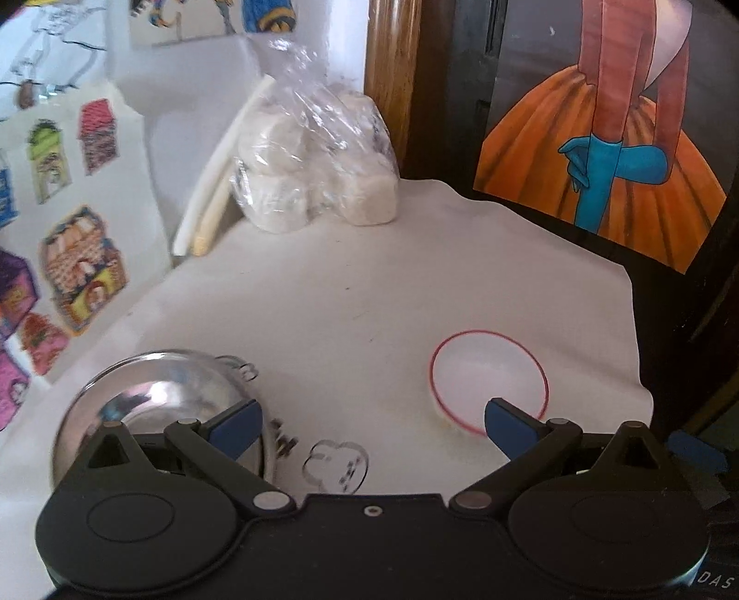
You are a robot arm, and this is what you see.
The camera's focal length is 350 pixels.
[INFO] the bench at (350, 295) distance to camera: 33.0 centimetres
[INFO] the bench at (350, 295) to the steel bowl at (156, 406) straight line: 20.1 centimetres
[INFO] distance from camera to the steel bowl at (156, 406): 21.1 centimetres
